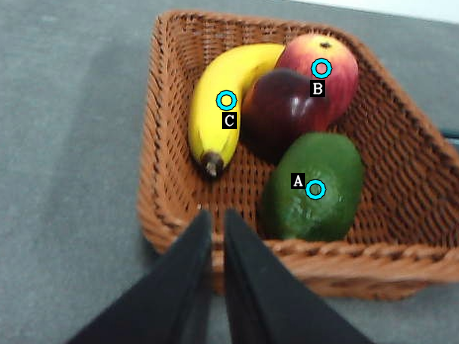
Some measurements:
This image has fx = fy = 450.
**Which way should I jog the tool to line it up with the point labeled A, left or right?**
right

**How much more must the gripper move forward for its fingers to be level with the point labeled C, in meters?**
0.198 meters

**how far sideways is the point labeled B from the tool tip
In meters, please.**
right: 0.078 meters

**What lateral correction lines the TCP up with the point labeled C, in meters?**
right: 0.005 meters

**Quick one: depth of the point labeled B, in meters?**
0.343 meters

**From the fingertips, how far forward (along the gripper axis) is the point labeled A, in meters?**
0.107 meters

